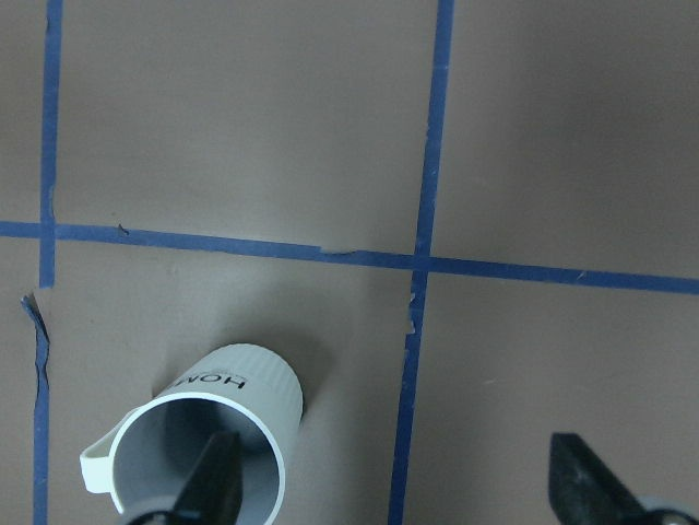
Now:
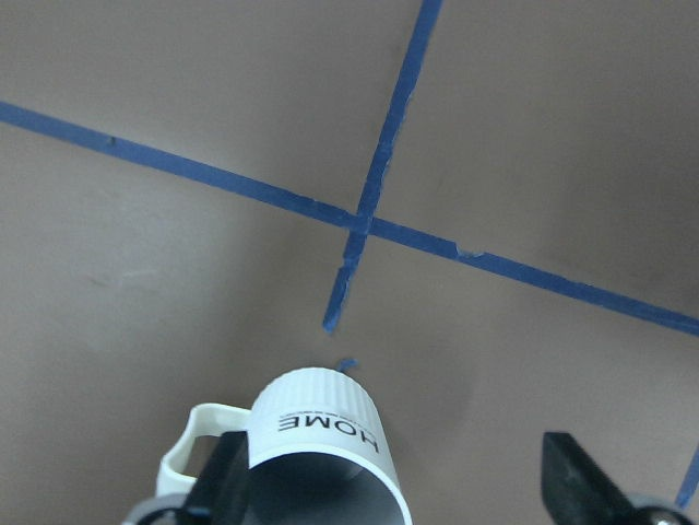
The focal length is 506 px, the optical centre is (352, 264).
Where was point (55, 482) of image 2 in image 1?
out of view
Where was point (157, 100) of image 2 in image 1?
[616, 231]
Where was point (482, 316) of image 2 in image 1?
out of view
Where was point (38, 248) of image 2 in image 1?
[531, 371]
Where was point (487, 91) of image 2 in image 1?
out of view
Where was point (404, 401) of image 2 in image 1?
out of view
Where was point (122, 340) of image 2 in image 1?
[607, 433]
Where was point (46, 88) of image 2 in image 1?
[525, 241]
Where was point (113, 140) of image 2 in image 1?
[583, 271]
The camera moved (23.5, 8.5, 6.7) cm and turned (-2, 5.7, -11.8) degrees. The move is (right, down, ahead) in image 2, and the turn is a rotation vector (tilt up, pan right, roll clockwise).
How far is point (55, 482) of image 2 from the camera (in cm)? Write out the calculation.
Same point in image 1: out of view, so can't triangulate
Depth by eye: about 29.2 cm
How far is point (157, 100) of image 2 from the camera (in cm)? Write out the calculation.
Same point in image 1: (616, 231)
Lens distortion: small
With the camera's turn undone = (616, 231) rotated by (2, -5.7, 11.8) degrees = (558, 263)
Disparity in x = 558 - 157 = 401 px
Pixels from centre = 558 - 352 = 206 px
Depth = (focal length * move right - pixels from centre * move ahead) / disparity = (506 * 23.5 - 206 * 6.7) / 401 = (11891 - 1380.2) / 401 = 10510.8 / 401 = 26.2 cm
